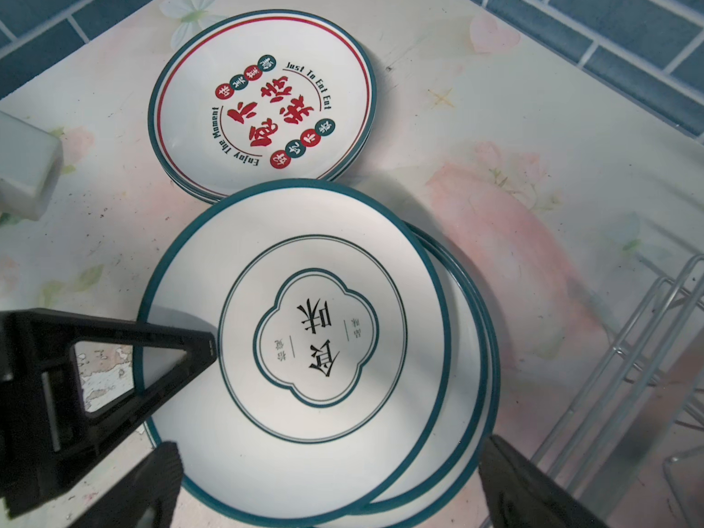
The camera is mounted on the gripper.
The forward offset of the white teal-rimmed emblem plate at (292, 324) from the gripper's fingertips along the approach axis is 9.7cm.
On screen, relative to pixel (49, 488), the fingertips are higher.
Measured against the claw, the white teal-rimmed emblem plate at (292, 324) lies left.
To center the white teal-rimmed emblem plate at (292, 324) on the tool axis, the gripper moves 1.8cm to the left and 2.2cm down.
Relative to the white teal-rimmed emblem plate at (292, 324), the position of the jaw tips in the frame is lower.
